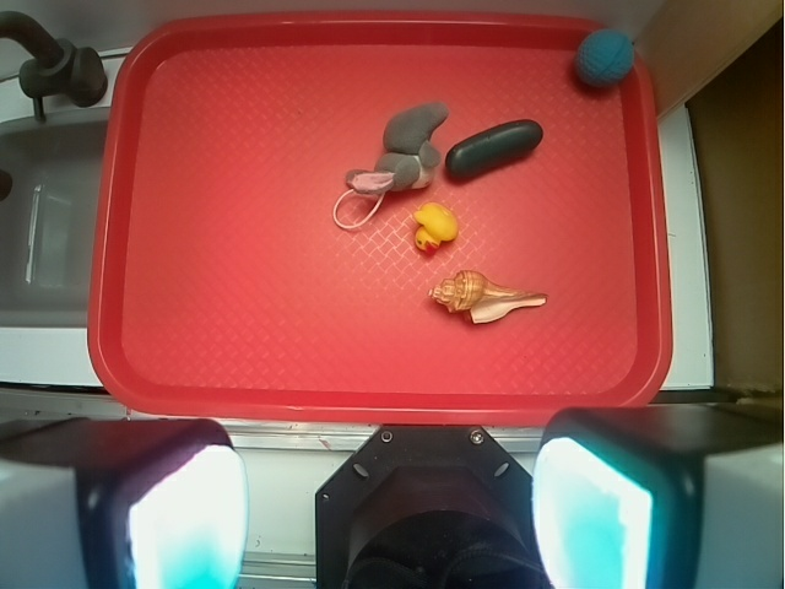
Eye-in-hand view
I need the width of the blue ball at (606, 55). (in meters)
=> 0.043 meters
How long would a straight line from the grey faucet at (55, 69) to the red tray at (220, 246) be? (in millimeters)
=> 232 millimeters
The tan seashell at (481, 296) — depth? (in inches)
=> 11.4 inches
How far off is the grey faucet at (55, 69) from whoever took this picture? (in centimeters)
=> 33.2 centimeters
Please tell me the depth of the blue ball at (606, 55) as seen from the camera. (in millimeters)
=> 287 millimeters
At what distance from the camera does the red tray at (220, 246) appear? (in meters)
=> 0.328 meters
